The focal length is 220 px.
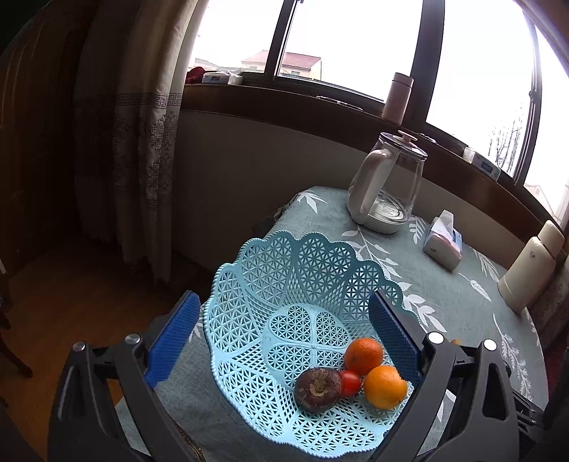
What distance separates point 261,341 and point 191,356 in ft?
0.218

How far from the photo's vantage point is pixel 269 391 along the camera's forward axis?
0.142 meters

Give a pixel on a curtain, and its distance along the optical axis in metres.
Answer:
(142, 142), 0.659 metres

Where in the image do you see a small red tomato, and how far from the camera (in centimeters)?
(350, 382), 15.0 centimeters

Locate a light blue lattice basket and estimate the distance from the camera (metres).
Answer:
[270, 277], 0.220 metres

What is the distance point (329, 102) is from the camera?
0.542m

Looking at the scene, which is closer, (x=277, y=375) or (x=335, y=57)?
(x=277, y=375)

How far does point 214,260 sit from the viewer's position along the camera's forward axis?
100.7 cm

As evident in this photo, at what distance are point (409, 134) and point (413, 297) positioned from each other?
0.471 metres

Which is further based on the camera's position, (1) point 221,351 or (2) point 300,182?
(2) point 300,182

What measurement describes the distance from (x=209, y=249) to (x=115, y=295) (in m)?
0.585

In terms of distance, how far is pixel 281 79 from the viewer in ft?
2.201

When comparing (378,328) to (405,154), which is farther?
(405,154)

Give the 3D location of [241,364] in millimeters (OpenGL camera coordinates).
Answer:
(-31, -101, -146)

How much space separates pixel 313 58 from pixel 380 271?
2.599 ft

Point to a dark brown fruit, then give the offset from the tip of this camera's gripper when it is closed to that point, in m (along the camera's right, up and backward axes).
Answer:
(317,389), offset (0.028, -0.090, -0.010)

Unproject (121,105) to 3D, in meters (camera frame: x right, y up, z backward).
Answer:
(-0.628, 0.501, -0.573)

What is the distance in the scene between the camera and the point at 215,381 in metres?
0.098

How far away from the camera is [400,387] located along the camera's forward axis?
127mm

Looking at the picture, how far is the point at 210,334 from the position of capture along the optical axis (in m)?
0.127

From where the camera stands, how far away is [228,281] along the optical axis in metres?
0.169
